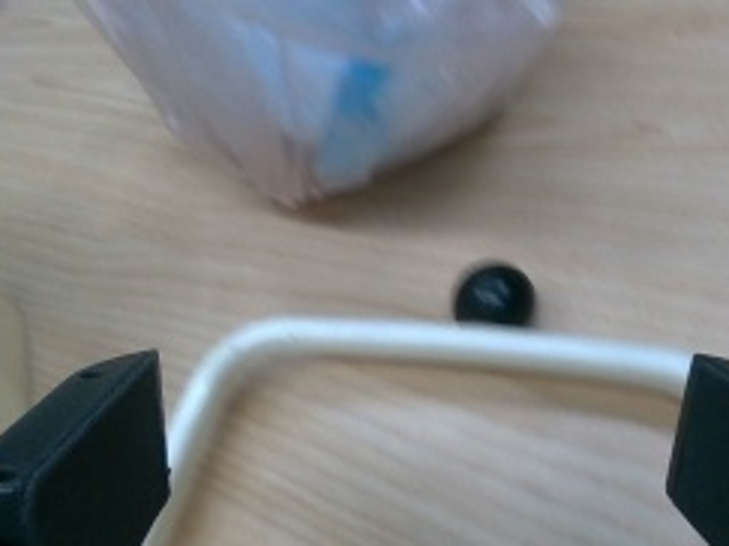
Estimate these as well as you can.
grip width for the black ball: 22 millimetres.
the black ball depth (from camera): 188 millimetres.
